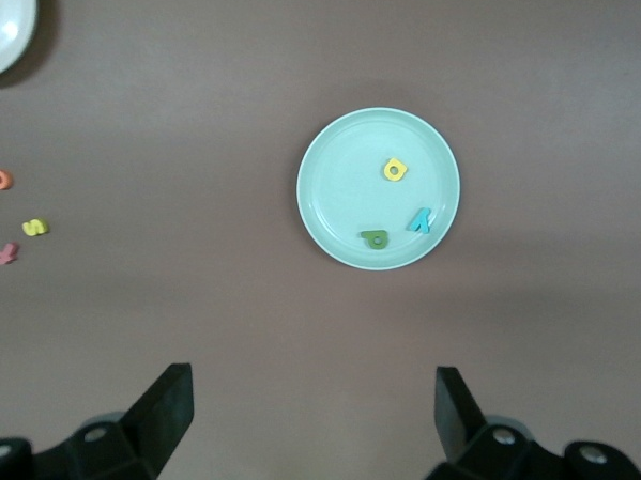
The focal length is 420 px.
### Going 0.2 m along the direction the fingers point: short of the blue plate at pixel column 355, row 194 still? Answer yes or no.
Yes

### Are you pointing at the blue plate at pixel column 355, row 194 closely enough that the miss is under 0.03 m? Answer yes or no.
No

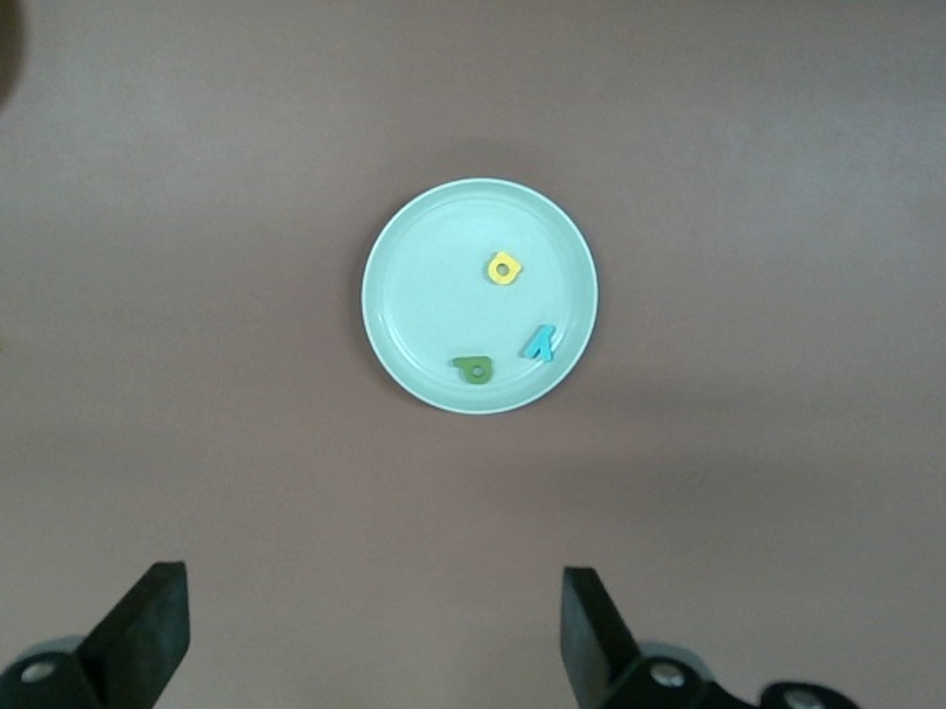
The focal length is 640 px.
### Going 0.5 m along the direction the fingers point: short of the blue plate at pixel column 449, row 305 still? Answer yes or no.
No

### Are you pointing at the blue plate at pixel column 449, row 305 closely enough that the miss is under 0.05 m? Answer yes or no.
No

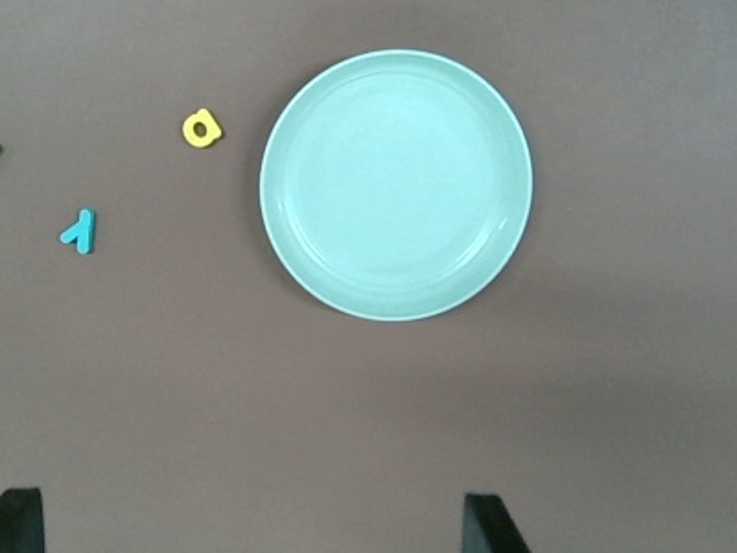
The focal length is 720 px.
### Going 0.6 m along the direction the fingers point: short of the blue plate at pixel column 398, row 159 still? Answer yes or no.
No

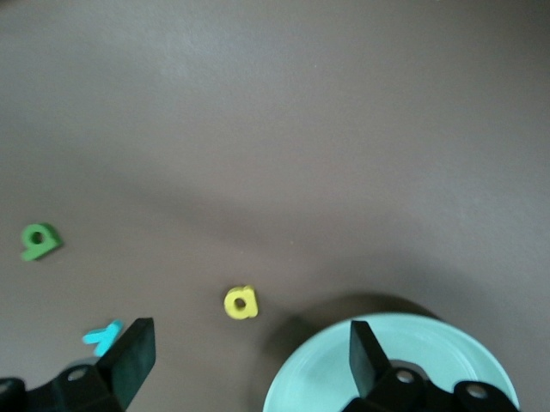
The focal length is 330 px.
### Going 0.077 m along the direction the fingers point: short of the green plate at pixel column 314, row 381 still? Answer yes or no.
Yes

